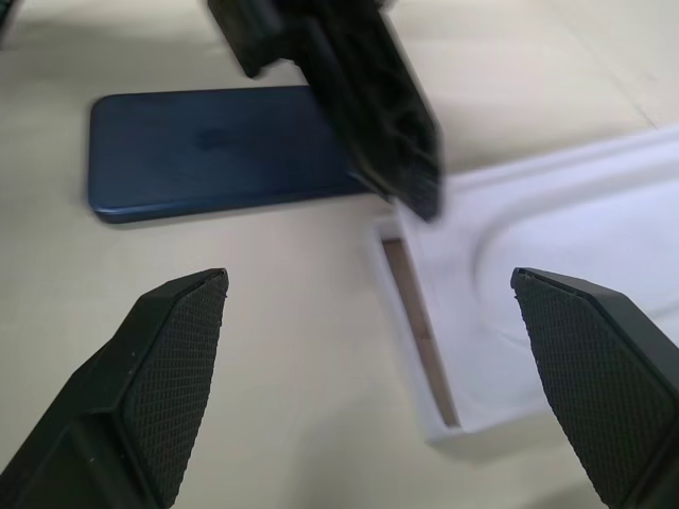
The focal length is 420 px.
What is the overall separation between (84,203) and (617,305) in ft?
0.684

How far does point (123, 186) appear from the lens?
0.192 meters

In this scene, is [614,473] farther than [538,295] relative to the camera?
No

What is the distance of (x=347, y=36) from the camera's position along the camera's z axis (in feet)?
0.369

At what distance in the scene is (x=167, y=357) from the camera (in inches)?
2.68

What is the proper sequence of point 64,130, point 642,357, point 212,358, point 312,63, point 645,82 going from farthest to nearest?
point 645,82
point 64,130
point 312,63
point 212,358
point 642,357

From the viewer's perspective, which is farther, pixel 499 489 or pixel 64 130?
pixel 64 130

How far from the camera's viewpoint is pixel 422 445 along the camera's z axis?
0.149 metres

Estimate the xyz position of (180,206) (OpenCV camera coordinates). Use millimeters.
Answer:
(-70, -22, 191)

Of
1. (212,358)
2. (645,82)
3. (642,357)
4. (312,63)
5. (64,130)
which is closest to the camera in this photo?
(642,357)

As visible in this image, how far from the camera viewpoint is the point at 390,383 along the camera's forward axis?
15.9 cm

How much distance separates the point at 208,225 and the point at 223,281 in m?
0.104

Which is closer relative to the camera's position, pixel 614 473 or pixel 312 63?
pixel 614 473

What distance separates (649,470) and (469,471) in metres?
0.096

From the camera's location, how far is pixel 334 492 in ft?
0.450

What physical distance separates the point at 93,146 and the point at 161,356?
17.4 centimetres

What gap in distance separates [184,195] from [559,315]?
0.536 feet

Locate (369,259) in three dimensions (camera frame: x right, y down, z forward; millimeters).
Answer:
(16, 2, 186)

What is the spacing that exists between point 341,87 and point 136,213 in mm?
118

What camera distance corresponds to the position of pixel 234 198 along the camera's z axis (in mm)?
196

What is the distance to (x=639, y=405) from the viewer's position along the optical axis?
0.201 feet

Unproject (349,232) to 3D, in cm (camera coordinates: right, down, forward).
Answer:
(0.7, -1.0, 19.3)

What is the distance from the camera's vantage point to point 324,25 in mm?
111
